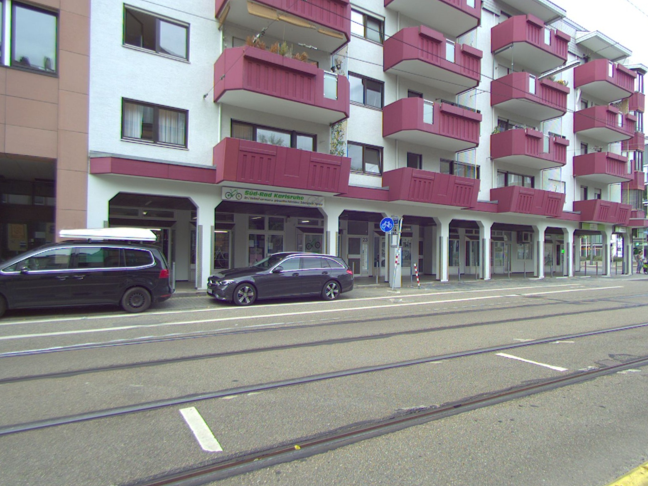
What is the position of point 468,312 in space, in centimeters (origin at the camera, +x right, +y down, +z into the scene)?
(341, 159, 951)

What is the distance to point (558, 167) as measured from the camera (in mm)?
25123

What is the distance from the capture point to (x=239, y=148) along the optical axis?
42.7ft

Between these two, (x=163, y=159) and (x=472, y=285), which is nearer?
(x=163, y=159)

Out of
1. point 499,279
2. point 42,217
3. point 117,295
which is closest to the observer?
point 117,295

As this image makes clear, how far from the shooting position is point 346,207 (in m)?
17.1

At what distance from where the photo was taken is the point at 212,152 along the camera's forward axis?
540 inches

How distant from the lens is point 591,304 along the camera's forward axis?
36.4 feet

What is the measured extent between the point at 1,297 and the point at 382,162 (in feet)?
45.0

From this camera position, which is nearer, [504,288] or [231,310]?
[231,310]

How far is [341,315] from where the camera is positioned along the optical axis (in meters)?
9.00

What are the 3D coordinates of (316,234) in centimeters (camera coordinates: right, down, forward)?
(-38, -41, 2027)

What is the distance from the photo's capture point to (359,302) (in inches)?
459

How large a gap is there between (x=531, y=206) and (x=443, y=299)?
12285mm

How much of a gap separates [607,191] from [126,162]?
30641 millimetres

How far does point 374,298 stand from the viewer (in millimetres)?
12539

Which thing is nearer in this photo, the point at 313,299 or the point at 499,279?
the point at 313,299

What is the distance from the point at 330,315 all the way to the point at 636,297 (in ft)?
34.6

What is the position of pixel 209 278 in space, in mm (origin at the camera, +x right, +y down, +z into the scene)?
(-3263, 982, 11879)

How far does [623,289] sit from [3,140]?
20795mm

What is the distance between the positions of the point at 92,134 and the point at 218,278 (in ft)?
18.2

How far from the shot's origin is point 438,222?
19.7 m

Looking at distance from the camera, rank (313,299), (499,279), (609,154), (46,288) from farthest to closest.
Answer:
(609,154) > (499,279) > (313,299) > (46,288)
